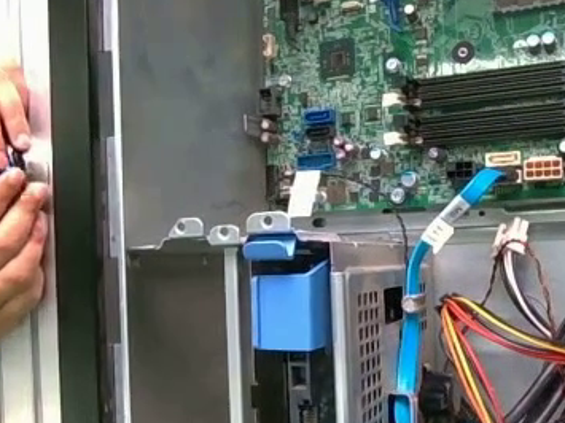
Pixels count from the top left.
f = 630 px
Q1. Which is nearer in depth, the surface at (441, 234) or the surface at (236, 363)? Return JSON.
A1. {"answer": "surface at (236, 363)"}

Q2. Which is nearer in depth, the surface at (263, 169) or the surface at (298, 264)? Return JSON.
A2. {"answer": "surface at (298, 264)"}

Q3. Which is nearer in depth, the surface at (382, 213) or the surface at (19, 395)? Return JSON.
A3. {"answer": "surface at (382, 213)"}

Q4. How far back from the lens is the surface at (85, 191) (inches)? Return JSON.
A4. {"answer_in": 9.4}

